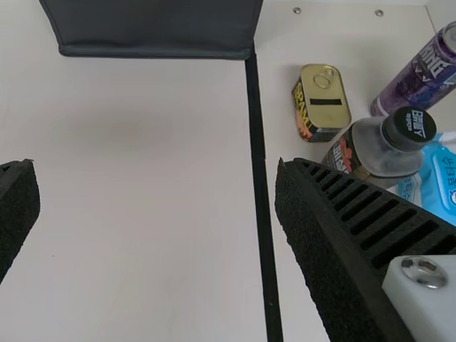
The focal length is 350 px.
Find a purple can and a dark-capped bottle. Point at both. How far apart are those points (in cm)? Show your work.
Purple can: at (425, 72), depth ≈ 40.8 cm
Dark-capped bottle: at (381, 148), depth ≈ 34.4 cm
Offset in the image plane ≈ 12.8 cm
Depth offset = 40.8 − 34.4 = 6.4 cm
Straight-line distance = √(offset in the image plane² + depth offset²) = √(12.8² + 6.4²) = 14.3 cm
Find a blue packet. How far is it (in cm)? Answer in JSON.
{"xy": [445, 182], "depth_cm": 37.4}
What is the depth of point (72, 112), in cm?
50.1
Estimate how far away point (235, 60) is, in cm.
54.2
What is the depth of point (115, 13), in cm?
46.7
